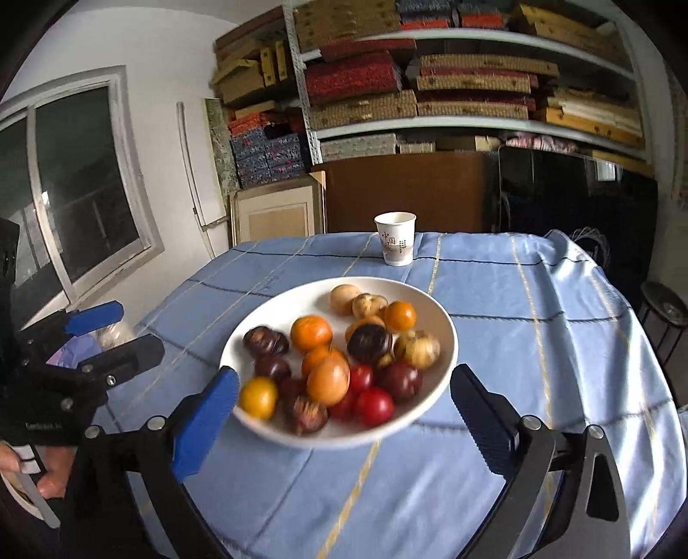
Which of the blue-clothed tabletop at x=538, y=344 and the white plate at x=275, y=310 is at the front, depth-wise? The blue-clothed tabletop
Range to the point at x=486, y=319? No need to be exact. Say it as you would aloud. Thirty-one centimetres
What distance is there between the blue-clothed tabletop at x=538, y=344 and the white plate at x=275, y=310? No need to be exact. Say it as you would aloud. Thirty-four centimetres
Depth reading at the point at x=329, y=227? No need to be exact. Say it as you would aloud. One hundred thirty-nine centimetres
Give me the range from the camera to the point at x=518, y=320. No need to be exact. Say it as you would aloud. Twenty-nine centimetres
